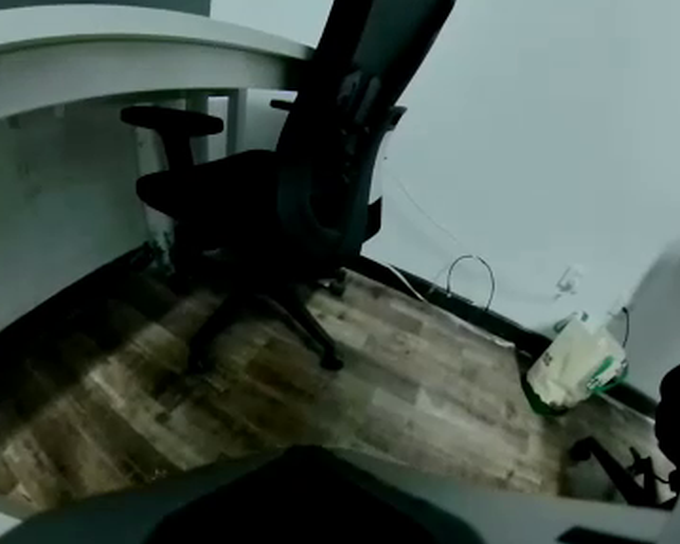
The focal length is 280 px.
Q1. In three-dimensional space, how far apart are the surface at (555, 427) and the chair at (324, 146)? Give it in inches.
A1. 45.9 inches

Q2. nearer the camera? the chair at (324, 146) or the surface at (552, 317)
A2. The chair at (324, 146)

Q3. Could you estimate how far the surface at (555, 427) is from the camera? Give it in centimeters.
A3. 82.7 centimeters

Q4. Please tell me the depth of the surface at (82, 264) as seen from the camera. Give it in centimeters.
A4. 75.0 centimeters

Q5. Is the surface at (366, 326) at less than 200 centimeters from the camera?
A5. Yes

